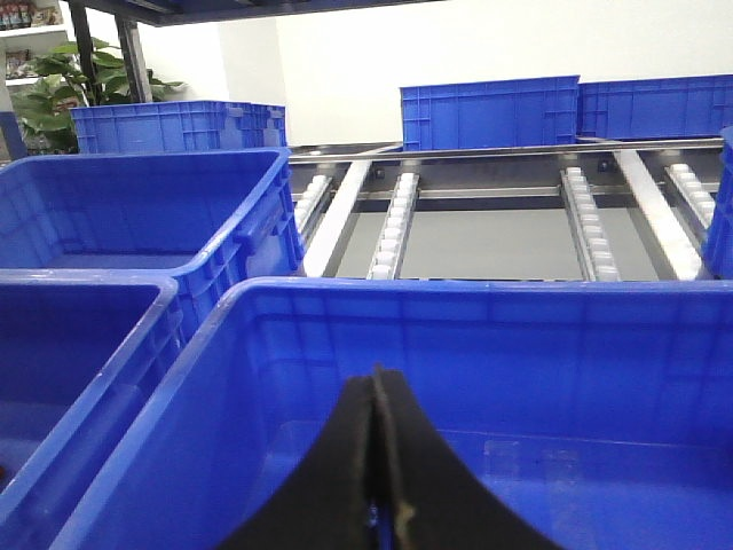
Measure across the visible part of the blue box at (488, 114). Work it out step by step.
Real span ≈ 39.2 cm
Endpoints: (403, 119), (576, 109)
Span in pixels = √((576 − 403)² + (119 − 109)²) = 173 px
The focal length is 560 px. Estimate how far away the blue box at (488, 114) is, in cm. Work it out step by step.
Distance = focal length × real span ÷ span in pixels = 560 × 39.2 ÷ 173 = 126.9 cm
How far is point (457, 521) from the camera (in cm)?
6.6
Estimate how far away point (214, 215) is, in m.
0.812
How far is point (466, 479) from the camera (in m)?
0.076
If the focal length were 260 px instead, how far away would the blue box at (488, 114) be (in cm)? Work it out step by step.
Distance = focal length × real span ÷ span in pixels = 260 × 39.2 ÷ 173 = 58.9 cm
